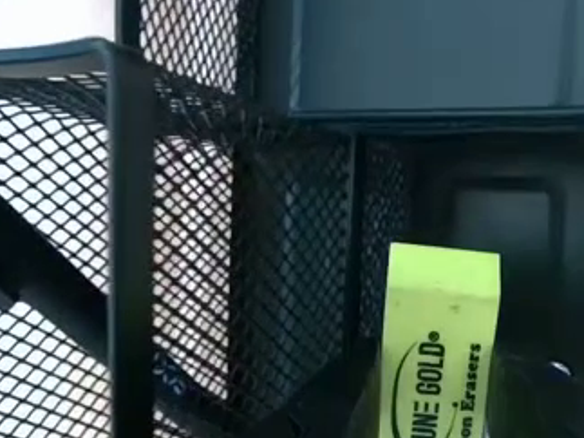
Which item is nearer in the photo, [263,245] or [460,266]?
[460,266]

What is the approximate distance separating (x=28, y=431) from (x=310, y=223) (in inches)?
5.91

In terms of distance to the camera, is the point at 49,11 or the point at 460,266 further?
the point at 49,11

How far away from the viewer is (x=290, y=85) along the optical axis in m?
0.171

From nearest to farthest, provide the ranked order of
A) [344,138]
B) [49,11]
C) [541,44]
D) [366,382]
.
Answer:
[366,382] < [541,44] < [344,138] < [49,11]

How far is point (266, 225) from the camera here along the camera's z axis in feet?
0.544

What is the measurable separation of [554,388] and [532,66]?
88 millimetres

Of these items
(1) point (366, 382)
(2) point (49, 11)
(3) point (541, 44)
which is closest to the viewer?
(1) point (366, 382)

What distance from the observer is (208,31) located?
0.168 meters

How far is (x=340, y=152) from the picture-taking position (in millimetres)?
157

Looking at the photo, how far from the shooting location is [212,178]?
0.167 meters

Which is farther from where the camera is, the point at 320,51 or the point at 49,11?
the point at 49,11

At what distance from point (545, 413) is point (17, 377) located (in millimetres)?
211

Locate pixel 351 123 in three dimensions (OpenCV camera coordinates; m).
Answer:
(0.016, -0.025, 0.155)

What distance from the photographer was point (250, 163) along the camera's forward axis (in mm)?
169

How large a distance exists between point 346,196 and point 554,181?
52 mm

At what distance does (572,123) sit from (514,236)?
2.9cm

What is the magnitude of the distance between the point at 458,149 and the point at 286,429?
3.85 inches

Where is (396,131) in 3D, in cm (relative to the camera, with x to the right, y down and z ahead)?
(2.7, -2.2, 14.9)

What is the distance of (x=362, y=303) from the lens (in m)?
0.153

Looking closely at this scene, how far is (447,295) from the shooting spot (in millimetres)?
94

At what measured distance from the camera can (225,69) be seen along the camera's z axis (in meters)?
0.173

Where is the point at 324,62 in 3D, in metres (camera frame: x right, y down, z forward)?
(0.010, -0.043, 0.166)
